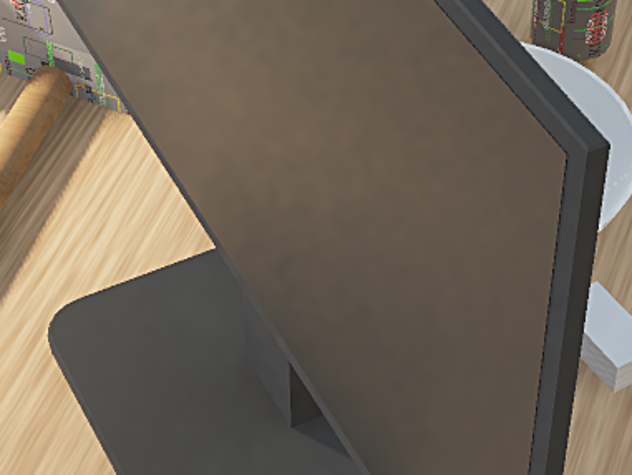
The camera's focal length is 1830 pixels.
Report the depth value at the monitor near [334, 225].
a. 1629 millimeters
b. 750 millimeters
b. 750 millimeters
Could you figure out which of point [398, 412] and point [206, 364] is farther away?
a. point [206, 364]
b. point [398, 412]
a. point [206, 364]
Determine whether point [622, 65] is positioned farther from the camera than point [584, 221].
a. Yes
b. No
a. Yes
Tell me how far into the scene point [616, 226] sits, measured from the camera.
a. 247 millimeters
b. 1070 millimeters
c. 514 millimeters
b. 1070 millimeters
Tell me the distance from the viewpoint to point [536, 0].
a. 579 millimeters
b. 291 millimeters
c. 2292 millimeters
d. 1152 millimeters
d. 1152 millimeters
